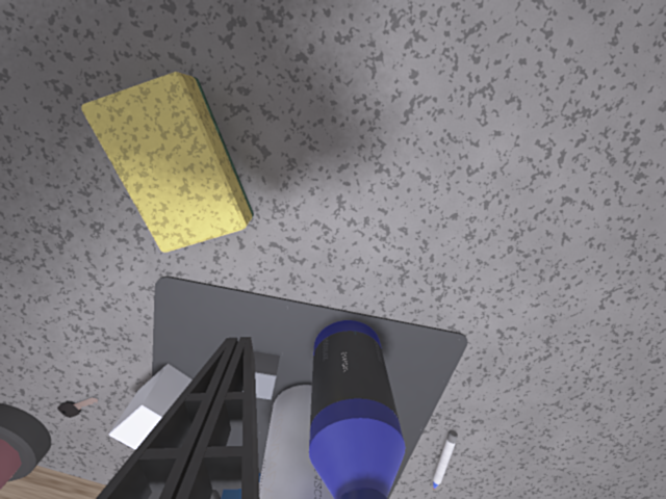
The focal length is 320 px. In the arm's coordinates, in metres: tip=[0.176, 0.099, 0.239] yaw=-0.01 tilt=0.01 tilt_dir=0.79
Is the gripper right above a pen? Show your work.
Pen: at (444, 457)
Going straight down, the gripper lands at: (286, 223)
Error right in the image ≈ 0.153 m
Error up in the image ≈ -0.273 m
Image right, in the arm's axes = (cos(yaw), sin(yaw)) = (cos(-0.01), sin(-0.01)) = (1.000, -0.010)
Image up, in the arm's axes = (-sin(yaw), cos(yaw)) = (0.010, 1.000)
Move = error right × image right + error up × image up = 0.153 × (1.000, -0.010) + (-0.273) × (0.010, 1.000) = (0.150, -0.275) m
Goal = tip + move = (0.176, 0.099) + (0.150, -0.275) = (0.326, -0.176) m
Distance to move = √(0.150² + (-0.275)²) = 0.313 m
Lined up (within 0.02 m)? 0.313 ≥ 0.02, so no
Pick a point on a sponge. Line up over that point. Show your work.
Sponge: at (172, 160)
Going straight down, the gripper lands at: (286, 223)
Error right in the image ≈ -0.064 m
Error up in the image ≈ 0.052 m
Image right, in the arm's axes = (cos(yaw), sin(yaw)) = (cos(-0.01), sin(-0.01)) = (1.000, -0.010)
Image up, in the arm's axes = (-sin(yaw), cos(yaw)) = (0.010, 1.000)
Move = error right × image right + error up × image up = -0.064 × (1.000, -0.010) + 0.052 × (0.010, 1.000) = (-0.063, 0.053) m
Goal = tip + move = (0.176, 0.099) + (-0.063, 0.053) = (0.113, 0.152) m
Distance to move = √((-0.063)² + 0.053²) = 0.082 m
Lined up before moving (within 0.02 m)? 0.082 ≥ 0.02, so no
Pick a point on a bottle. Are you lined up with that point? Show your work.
Bottle: at (353, 414)
Going straight down, the gripper lands at: (286, 223)
Error right in the image ≈ 0.044 m
Error up in the image ≈ -0.092 m
Image right, in the arm's axes = (cos(yaw), sin(yaw)) = (cos(-0.01), sin(-0.01)) = (1.000, -0.010)
Image up, in the arm's axes = (-sin(yaw), cos(yaw)) = (0.010, 1.000)
Move = error right × image right + error up × image up = 0.044 × (1.000, -0.010) + (-0.092) × (0.010, 1.000) = (0.043, -0.092) m
Goal = tip + move = (0.176, 0.099) + (0.043, -0.092) = (0.219, 0.007) m
Distance to move = √(0.043² + (-0.092)²) = 0.102 m
Lined up (within 0.02 m)? 0.102 ≥ 0.02, so no
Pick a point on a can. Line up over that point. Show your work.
Can: at (290, 450)
Going straight down, the gripper lands at: (286, 223)
Error right in the image ≈ -0.001 m
Error up in the image ≈ -0.161 m
Image right, in the arm's axes = (cos(yaw), sin(yaw)) = (cos(-0.01), sin(-0.01)) = (1.000, -0.010)
Image up, in the arm's axes = (-sin(yaw), cos(yaw)) = (0.010, 1.000)
Move = error right × image right + error up × image up = -0.001 × (1.000, -0.010) + (-0.161) × (0.010, 1.000) = (-0.003, -0.161) m
Goal = tip + move = (0.176, 0.099) + (-0.003, -0.161) = (0.173, -0.062) m
Distance to move = √((-0.003)² + (-0.161)²) = 0.161 m
Lined up before moving (within 0.02 m)? 0.161 ≥ 0.02, so no
